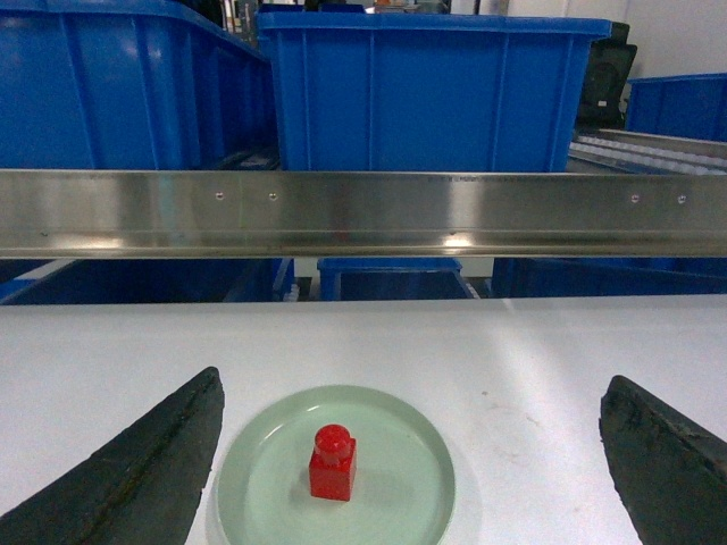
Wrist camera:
**Question:** hmm, the red block @ (332, 467)... left of my hand or right? Return JSON.
**Answer:** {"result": "left"}

**Question:** Forward gap along the gripper's axis between gripper tips and the red block @ (332, 467) (centimeters)? Return JSON.
**Answer:** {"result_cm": 13.8}

**Question:** Looking through the gripper camera, what's the vertical distance between the gripper's aim line and the red block @ (332, 467) (centimeters)? Return JSON. Use signs: + is up.
**Answer:** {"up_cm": -21.0}

